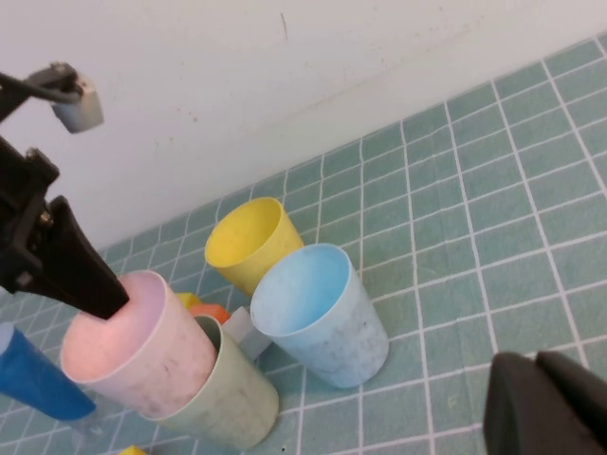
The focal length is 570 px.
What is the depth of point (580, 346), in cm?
35.8
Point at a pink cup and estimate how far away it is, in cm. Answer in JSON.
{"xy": [148, 357], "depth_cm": 34.0}
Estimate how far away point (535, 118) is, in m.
0.525
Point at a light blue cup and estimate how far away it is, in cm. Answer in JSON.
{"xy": [310, 303], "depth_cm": 43.9}
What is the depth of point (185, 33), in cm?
59.6
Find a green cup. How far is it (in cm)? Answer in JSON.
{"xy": [232, 412], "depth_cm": 39.7}
